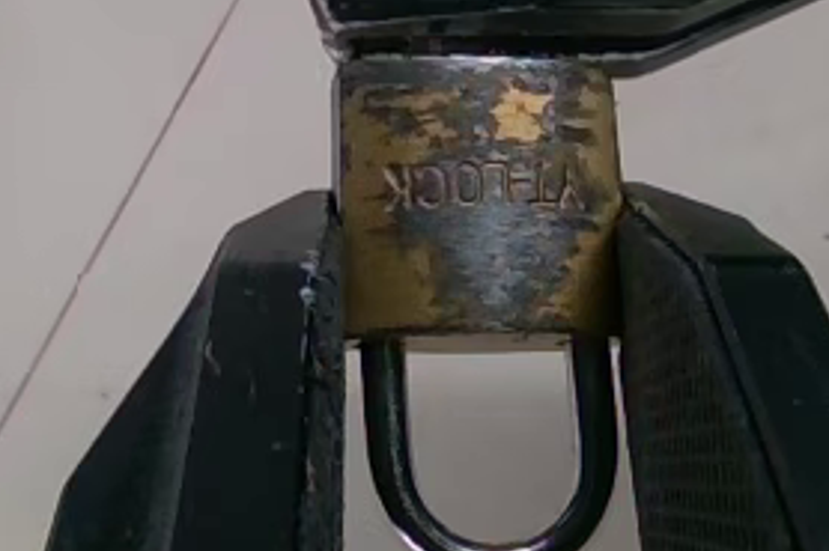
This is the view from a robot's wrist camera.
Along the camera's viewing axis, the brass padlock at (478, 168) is 96 millimeters out.
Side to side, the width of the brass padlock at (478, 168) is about 23 millimeters.
